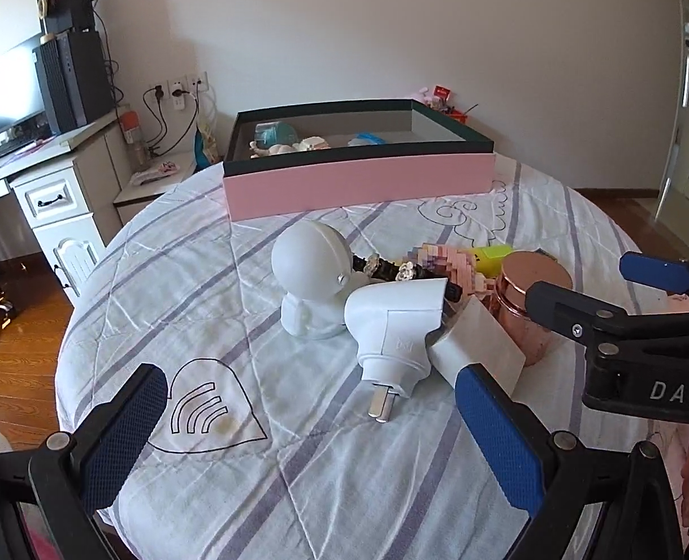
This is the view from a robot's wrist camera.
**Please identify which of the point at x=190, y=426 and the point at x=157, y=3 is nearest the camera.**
point at x=190, y=426

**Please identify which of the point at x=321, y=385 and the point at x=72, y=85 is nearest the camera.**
point at x=321, y=385

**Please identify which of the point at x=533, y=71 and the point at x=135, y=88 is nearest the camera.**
point at x=135, y=88

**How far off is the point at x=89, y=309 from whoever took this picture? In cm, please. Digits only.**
22.0

